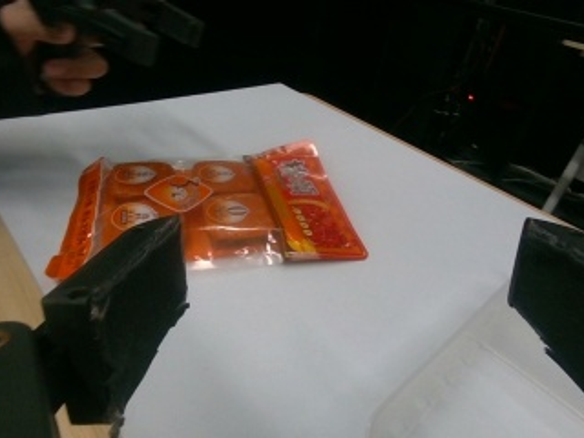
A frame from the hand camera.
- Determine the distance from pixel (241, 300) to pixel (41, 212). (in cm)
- 21.1 centimetres
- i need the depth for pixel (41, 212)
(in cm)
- 37.1 centimetres
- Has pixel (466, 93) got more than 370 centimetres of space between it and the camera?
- no
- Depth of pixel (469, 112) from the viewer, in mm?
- 2042 millimetres
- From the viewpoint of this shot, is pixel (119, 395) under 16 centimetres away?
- yes
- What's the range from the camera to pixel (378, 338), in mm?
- 298 millimetres
